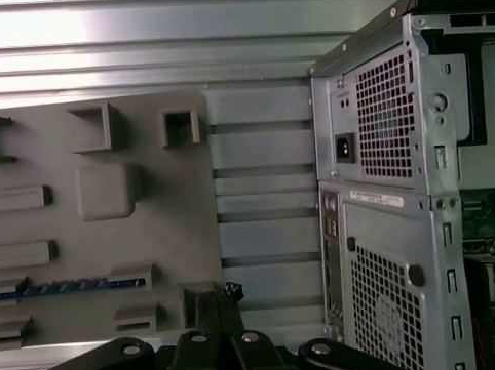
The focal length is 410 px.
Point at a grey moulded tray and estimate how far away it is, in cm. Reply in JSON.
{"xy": [88, 202], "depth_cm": 21.5}
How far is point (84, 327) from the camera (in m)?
0.349
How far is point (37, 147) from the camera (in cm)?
35.2
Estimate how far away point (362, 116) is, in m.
0.294
